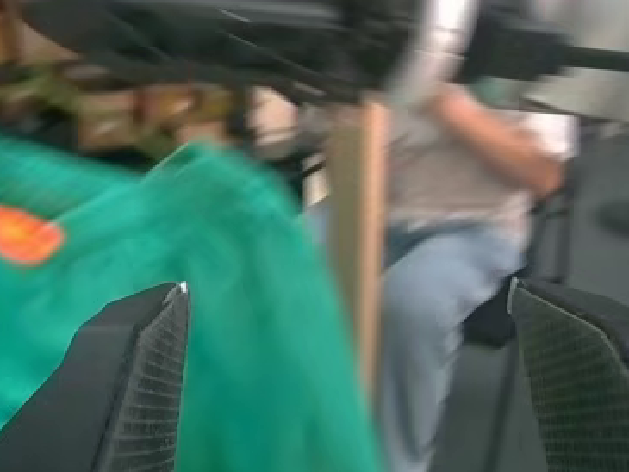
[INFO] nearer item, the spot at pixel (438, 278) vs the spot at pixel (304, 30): spot at pixel (304, 30)
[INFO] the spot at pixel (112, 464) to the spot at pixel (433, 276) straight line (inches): 36
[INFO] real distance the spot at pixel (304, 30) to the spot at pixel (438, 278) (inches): 32
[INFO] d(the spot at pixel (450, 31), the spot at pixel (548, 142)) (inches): 33
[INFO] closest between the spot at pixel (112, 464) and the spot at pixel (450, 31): spot at pixel (112, 464)
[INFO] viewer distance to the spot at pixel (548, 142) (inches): 38
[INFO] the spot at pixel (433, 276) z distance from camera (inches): 38
